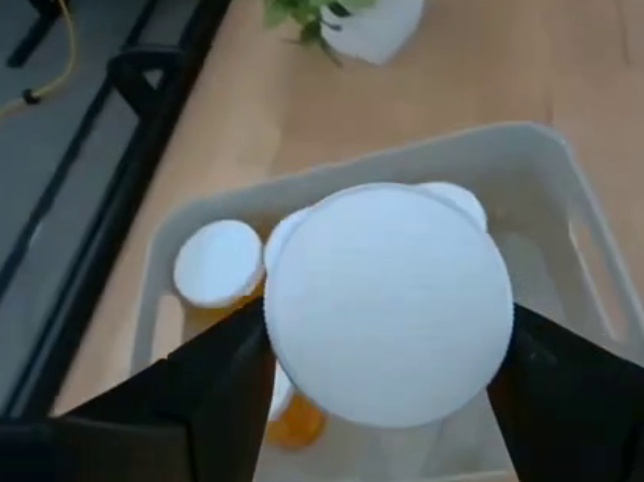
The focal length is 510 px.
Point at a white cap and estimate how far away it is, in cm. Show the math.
Position in the image: (387, 290)
Edges: (283, 254), (500, 362)
Size in the image = √((500 − 283)² + (362 − 254)²) = 242 px
Physical size ≈ 4.3 cm
Depth = focal length × physical size / size in the image = 510 × 4.3 / 242 = 9.1 cm
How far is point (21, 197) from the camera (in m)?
1.745
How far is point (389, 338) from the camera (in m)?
0.089
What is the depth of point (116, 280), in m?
0.346
